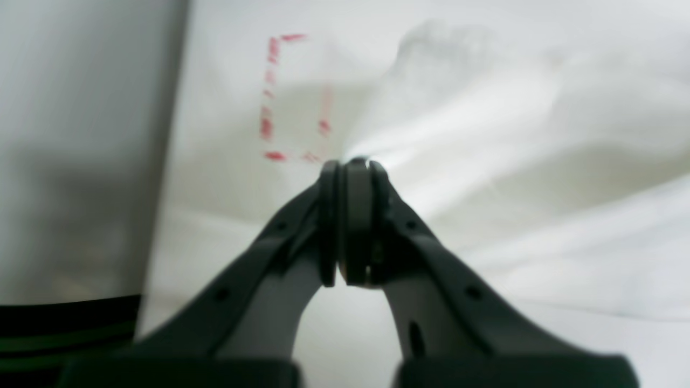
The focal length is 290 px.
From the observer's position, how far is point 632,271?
233 mm

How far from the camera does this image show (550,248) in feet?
0.77

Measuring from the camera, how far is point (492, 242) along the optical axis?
24.3 cm

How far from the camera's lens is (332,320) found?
0.29m

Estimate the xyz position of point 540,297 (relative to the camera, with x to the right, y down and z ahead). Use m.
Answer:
(0.154, 0.081, 0.235)

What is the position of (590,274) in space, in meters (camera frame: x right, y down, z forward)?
(0.194, 0.062, 0.235)

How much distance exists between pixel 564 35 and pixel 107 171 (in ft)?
1.92

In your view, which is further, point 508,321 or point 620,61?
point 620,61

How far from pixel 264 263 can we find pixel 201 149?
363 millimetres

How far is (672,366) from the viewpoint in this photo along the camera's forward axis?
0.702 feet

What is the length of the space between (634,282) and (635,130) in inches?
4.92

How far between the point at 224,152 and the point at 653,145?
0.43m

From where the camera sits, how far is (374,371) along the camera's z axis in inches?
10.67

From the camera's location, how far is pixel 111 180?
42.2cm

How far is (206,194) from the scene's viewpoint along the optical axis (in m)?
0.36

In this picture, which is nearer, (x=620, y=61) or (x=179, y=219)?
(x=620, y=61)

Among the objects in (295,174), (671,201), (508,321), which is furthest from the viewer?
(295,174)

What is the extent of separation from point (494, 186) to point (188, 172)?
0.36 metres

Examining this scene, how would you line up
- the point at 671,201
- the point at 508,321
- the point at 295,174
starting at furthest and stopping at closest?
the point at 295,174, the point at 671,201, the point at 508,321

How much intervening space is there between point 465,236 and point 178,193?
348 mm

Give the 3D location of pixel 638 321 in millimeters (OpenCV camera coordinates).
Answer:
(228, 99, 228)

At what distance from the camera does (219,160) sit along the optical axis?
36.8 centimetres
